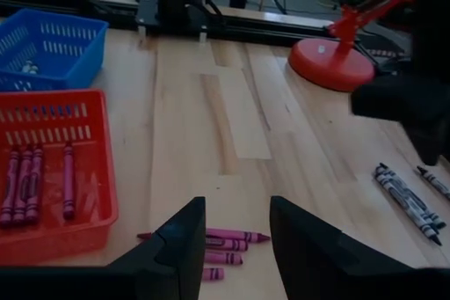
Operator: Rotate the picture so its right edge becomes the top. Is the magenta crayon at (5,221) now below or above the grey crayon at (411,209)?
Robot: Below.
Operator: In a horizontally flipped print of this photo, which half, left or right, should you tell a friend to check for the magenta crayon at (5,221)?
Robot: Right.
